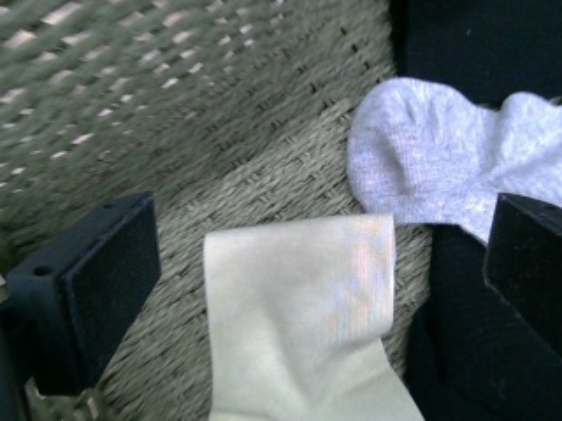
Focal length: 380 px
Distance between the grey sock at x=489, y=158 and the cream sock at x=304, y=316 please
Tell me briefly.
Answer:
Best guess: 0.102 metres.
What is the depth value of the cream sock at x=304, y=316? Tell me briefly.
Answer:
0.153 metres.
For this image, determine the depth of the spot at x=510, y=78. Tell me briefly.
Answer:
Close to 0.173 metres.
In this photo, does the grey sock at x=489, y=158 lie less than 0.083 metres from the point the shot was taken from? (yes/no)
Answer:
no
